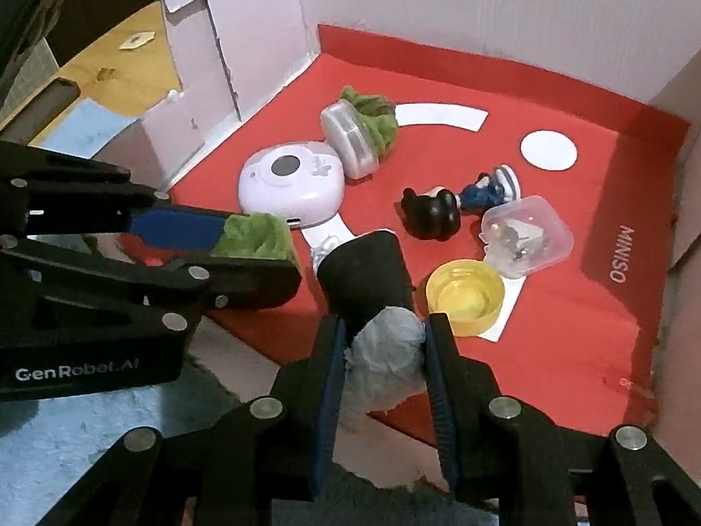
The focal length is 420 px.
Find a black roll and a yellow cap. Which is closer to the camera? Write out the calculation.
Black roll: pixel (368, 273), depth ≈ 12.9 cm
Yellow cap: pixel (464, 297), depth ≈ 16.1 cm
Compare the depths: 12.9 < 16.1
Closer to the camera: black roll
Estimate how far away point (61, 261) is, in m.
0.088
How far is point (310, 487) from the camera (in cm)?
6.3
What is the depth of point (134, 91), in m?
0.326
